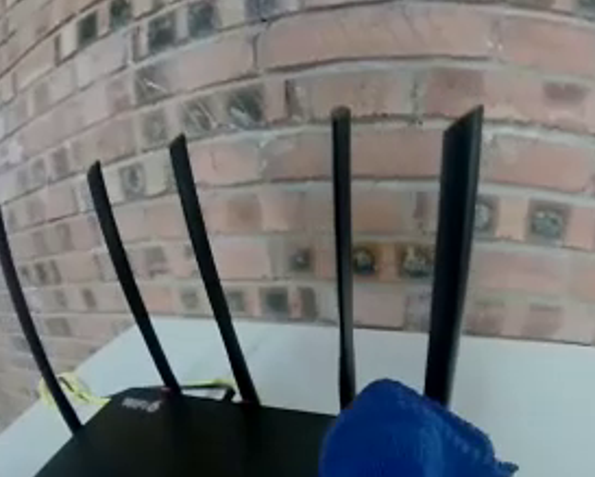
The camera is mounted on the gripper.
Of the bunched blue cloth located at [395, 467] and the spot at [450, 373], the one in front from the camera's view is the bunched blue cloth located at [395, 467].
Of the spot at [389, 49] and the spot at [537, 447], the one in front from the camera's view is the spot at [537, 447].
Of the spot at [142, 116] and the spot at [552, 282], the one in front from the camera's view is the spot at [552, 282].
Of the spot at [147, 234] and the spot at [434, 471], the one in front from the camera's view is the spot at [434, 471].
distance from the spot at [537, 447] to the bunched blue cloth located at [395, 467] is roughly 20.5 cm
